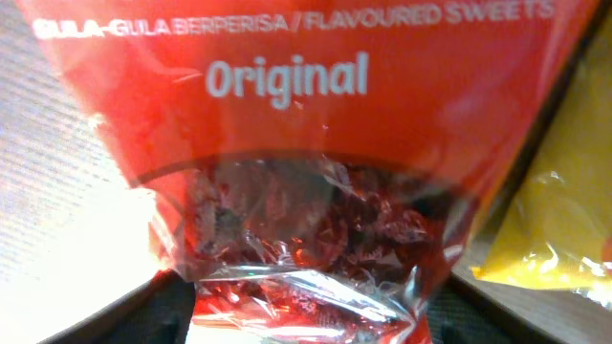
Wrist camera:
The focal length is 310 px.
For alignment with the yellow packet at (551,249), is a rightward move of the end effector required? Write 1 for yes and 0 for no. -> 1
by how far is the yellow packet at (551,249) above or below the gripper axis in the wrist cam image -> Up: 1.9 centimetres.
